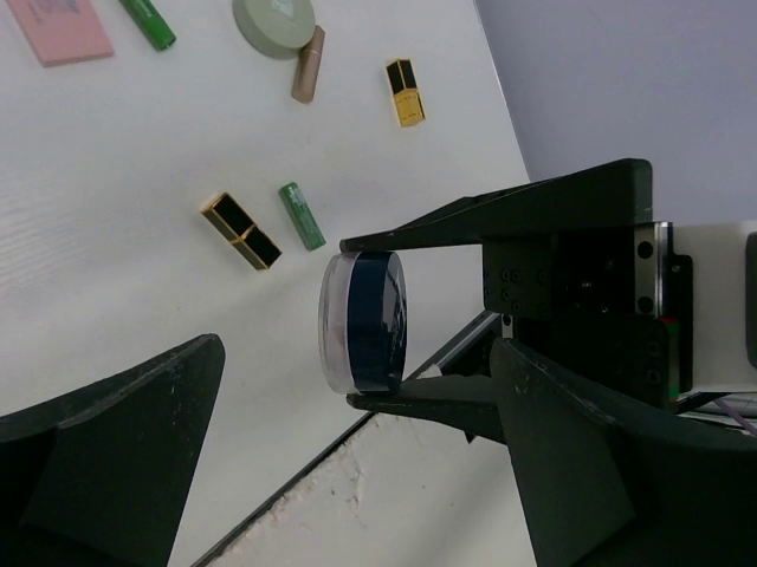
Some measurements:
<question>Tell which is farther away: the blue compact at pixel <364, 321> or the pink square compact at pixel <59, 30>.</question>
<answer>It's the pink square compact.</answer>
